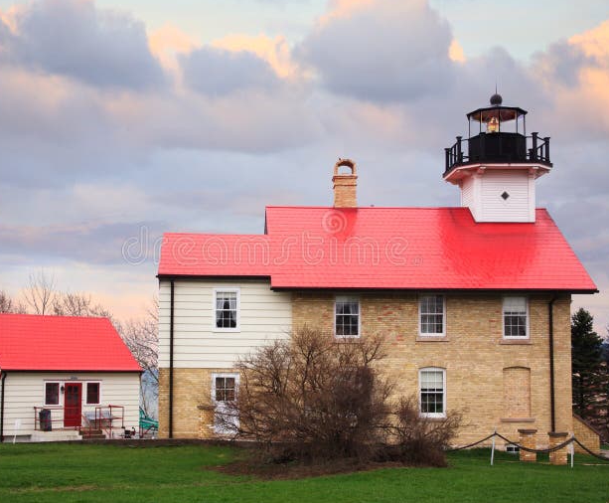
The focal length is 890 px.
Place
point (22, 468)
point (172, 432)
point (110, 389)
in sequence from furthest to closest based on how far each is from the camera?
1. point (110, 389)
2. point (172, 432)
3. point (22, 468)

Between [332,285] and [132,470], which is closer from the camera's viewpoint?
[132,470]

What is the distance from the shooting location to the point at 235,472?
63.5ft

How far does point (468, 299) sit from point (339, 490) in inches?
524

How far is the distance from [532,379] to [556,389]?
78 centimetres

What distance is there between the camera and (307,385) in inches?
829

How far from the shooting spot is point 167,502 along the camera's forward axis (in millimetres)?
14499

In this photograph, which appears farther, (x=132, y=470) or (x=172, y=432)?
(x=172, y=432)

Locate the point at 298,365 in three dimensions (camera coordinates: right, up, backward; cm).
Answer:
(-14, -273, -2131)

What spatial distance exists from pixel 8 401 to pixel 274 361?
13638mm

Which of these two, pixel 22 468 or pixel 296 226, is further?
pixel 296 226

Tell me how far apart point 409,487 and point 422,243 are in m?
14.5

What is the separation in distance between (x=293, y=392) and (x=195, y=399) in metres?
7.47

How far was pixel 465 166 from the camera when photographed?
1214 inches

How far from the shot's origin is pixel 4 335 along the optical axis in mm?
32393

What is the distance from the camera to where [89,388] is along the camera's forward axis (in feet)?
106

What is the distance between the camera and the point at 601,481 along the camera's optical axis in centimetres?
1787

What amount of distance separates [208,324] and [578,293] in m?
11.6

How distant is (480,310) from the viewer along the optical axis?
2819 centimetres

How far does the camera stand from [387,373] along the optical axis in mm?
27617

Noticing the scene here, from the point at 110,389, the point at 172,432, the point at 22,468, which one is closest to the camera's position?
the point at 22,468

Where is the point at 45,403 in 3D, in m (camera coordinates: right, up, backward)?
(-9.28, -5.43, -31.53)

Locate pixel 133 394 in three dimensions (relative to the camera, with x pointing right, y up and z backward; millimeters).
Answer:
(-6420, -5359, -33195)
